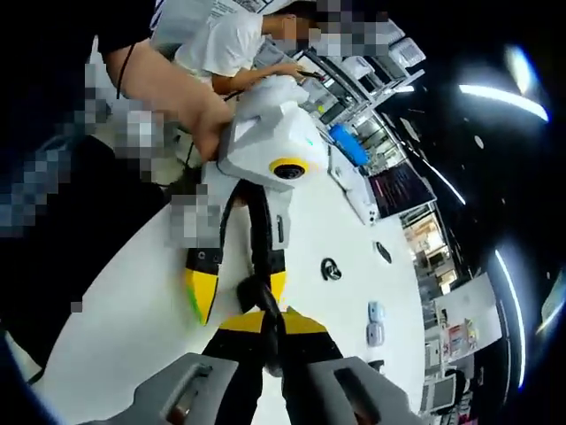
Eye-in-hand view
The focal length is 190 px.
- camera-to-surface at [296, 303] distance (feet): 0.7
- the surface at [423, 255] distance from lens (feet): 14.8
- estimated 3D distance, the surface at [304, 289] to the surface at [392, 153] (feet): 22.2
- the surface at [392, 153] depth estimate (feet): 16.9
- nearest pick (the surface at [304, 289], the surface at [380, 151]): surface at [304, 289]
